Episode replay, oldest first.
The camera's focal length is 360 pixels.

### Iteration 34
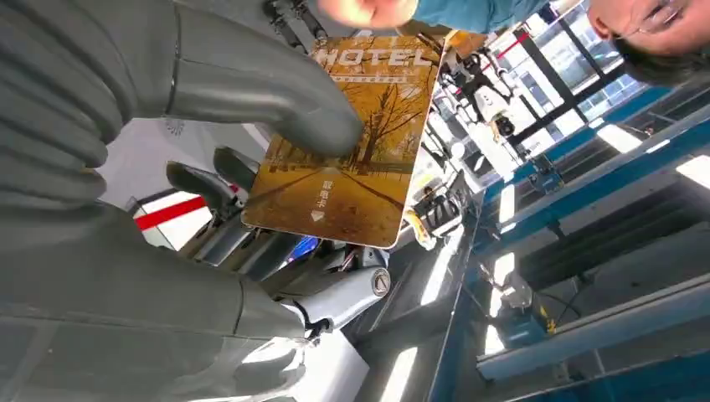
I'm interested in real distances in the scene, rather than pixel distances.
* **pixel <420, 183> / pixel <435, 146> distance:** 0.9 feet.

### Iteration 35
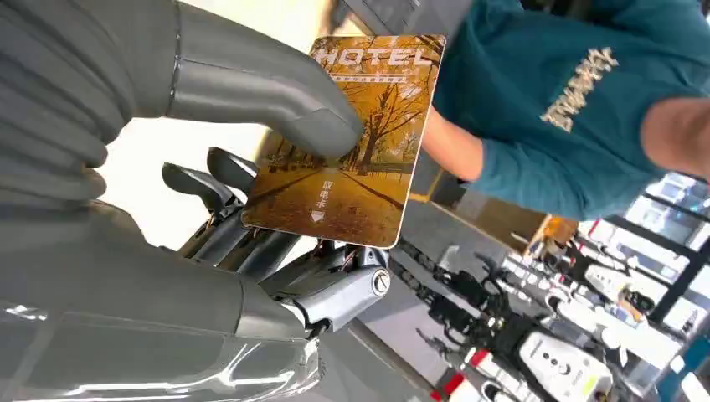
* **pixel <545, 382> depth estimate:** 5.6 feet.
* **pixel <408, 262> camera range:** 8.4 feet.
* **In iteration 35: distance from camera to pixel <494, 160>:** 2.2 feet.
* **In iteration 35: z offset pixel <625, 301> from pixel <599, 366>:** 5.8 feet.
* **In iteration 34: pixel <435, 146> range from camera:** 7.2 feet.
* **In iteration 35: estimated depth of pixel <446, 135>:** 2.0 feet.
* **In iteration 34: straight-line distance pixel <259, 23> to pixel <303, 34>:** 1.0 feet.
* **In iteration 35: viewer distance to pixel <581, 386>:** 5.5 feet.
